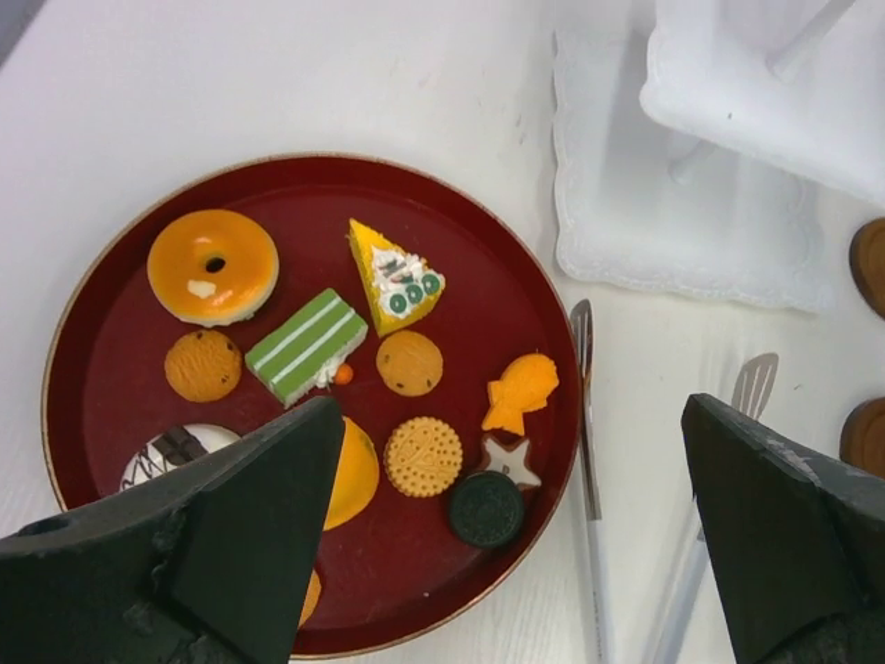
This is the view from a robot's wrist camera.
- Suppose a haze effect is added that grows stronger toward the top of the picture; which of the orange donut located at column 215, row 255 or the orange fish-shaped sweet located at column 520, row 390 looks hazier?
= the orange donut
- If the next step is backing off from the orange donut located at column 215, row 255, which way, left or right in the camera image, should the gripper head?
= right
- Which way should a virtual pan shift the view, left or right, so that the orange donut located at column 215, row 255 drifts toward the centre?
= left
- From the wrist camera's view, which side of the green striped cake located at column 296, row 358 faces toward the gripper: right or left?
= right
